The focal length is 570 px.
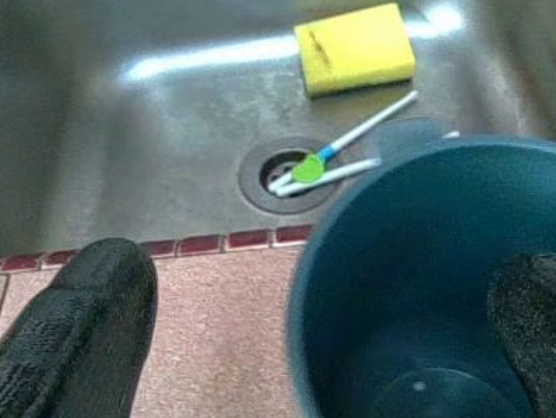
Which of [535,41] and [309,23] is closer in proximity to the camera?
[535,41]

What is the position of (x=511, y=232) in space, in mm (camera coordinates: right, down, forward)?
(56, 6, 132)

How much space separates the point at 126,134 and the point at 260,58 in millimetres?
143

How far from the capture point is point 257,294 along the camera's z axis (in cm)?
21.2

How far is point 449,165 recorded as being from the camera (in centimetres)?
12.2

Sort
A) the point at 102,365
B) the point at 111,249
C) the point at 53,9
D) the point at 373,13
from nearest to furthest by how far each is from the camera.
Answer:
1. the point at 102,365
2. the point at 111,249
3. the point at 53,9
4. the point at 373,13

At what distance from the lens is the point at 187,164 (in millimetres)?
483

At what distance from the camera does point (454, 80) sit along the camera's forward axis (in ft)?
1.595

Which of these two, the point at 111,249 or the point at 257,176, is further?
the point at 257,176

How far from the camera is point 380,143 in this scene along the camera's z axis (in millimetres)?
132

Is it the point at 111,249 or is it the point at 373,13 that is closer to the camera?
the point at 111,249

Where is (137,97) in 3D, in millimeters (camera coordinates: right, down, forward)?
(-129, -103, 519)

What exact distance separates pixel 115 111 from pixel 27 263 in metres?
0.295

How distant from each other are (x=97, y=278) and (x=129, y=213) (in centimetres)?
38.0

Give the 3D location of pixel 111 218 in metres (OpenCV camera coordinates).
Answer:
(-0.133, 0.008, 0.446)

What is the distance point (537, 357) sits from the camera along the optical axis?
87 millimetres

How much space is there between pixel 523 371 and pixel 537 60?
15.20 inches

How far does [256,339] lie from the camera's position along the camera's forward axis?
20.1 cm

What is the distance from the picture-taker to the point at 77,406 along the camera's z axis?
66 mm

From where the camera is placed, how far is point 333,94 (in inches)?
19.76

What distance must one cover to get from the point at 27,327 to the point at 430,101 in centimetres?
45.4

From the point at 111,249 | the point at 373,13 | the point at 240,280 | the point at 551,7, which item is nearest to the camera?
the point at 111,249
